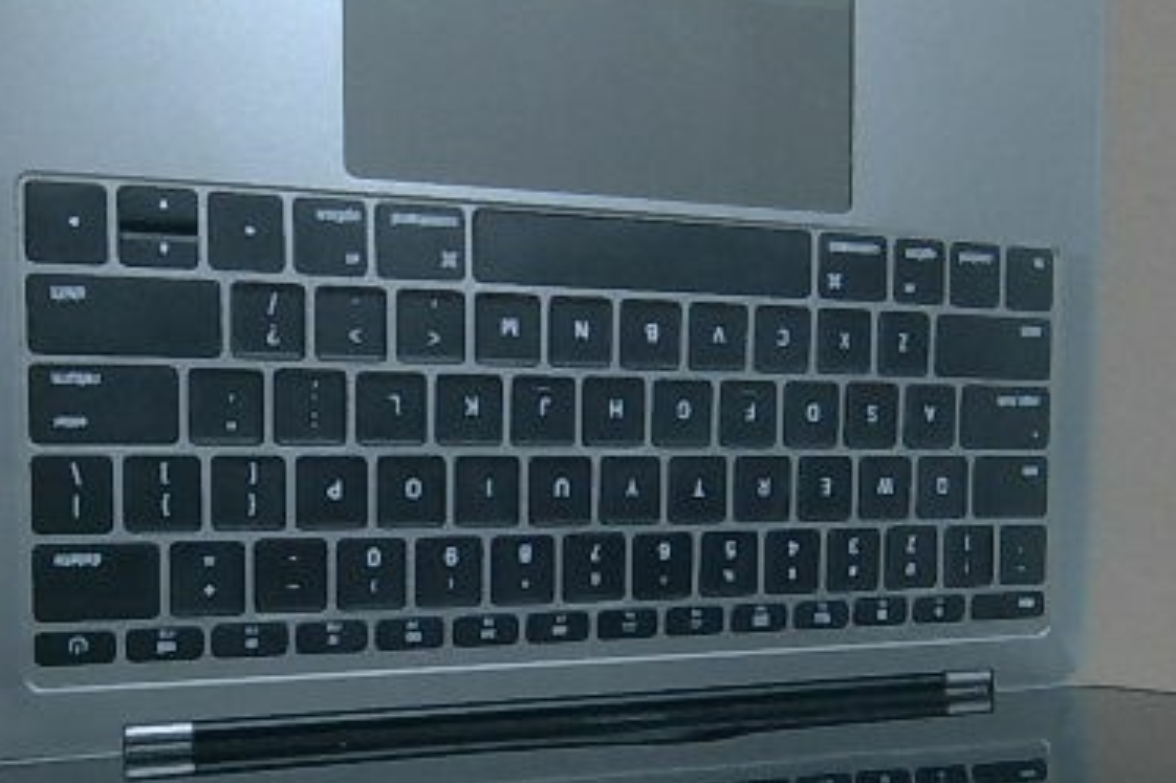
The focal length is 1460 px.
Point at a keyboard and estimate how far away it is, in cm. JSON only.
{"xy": [344, 429], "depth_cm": 32.6}
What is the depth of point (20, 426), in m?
0.30
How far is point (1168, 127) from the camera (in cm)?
42.3
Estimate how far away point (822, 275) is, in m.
0.37
